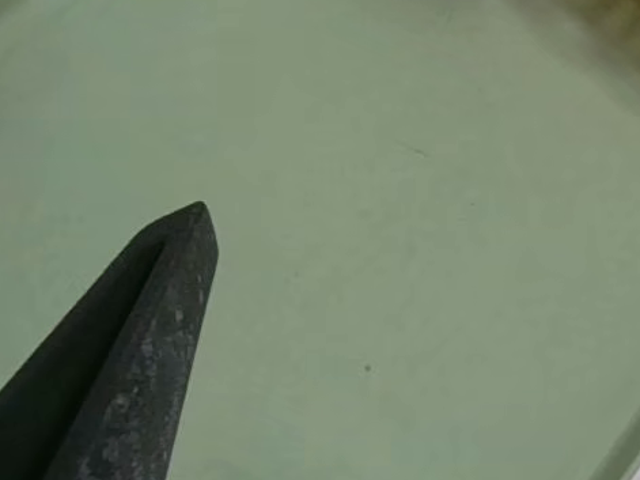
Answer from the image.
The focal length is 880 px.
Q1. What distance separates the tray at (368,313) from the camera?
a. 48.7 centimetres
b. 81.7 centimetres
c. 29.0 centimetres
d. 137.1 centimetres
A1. c

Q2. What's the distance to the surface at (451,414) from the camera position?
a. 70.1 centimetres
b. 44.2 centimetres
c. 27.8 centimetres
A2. c

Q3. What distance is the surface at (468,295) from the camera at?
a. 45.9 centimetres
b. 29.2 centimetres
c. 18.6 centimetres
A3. b

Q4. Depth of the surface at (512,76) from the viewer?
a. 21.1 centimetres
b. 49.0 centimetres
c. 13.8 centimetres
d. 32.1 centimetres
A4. d

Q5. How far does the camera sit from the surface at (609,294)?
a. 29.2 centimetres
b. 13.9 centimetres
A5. a

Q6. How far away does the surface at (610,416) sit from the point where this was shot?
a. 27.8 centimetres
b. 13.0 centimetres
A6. a

